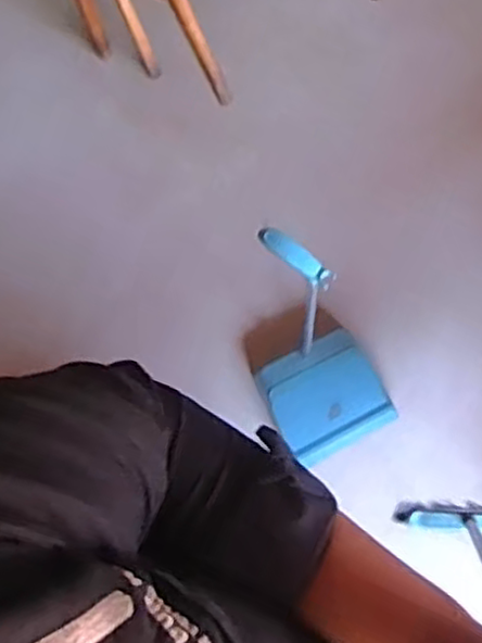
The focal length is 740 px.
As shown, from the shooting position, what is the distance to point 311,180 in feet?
6.890

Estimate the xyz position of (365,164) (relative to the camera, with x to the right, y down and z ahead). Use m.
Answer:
(0.364, -0.458, 2.117)

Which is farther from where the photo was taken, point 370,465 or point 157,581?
point 370,465

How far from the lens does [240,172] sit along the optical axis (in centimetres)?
202.5

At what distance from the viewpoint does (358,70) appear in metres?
2.031

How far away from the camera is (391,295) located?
6.953ft

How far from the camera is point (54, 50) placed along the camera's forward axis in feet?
6.291

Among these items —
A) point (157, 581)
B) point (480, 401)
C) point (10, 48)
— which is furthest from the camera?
point (10, 48)

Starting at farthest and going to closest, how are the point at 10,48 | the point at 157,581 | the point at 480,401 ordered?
the point at 10,48
the point at 480,401
the point at 157,581

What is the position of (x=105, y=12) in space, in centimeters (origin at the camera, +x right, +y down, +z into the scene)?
(-31.5, -73.4, 179.4)

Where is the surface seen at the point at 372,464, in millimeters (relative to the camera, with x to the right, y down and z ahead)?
(303, 325, 1671)

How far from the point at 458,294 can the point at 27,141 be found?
3.984ft

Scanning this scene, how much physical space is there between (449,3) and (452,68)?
0.171 m

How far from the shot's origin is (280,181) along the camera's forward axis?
2.065 meters

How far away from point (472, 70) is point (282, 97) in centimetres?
53.8

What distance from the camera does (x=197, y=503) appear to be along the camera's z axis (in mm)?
416

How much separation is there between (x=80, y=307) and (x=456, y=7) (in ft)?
4.243

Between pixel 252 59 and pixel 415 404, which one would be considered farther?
pixel 252 59

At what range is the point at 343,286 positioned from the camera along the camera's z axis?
7.051 ft

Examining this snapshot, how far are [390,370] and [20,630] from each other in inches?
61.25

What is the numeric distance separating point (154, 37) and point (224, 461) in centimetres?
164.6

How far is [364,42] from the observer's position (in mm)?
2003
